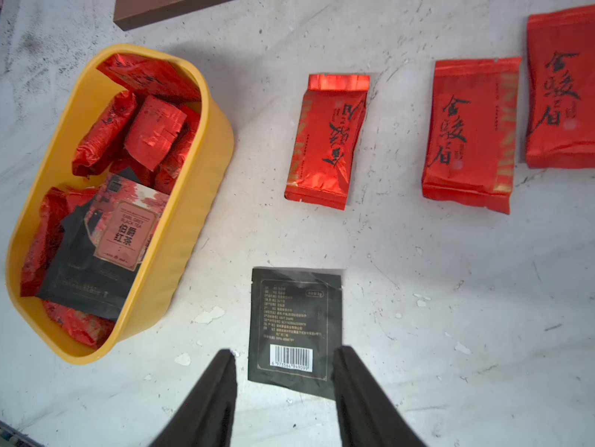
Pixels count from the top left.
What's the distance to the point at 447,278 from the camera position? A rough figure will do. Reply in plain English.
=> I'd say 19 cm.
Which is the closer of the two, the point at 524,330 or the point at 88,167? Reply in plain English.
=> The point at 524,330 is nearer.
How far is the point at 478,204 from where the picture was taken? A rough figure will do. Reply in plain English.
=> I'd say 18 cm.
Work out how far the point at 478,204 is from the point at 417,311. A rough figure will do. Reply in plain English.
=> Best guess: 8 cm.
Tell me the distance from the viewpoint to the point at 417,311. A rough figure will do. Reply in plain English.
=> The depth is 19 cm.
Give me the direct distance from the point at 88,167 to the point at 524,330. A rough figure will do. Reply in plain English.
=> About 37 cm, straight-line.
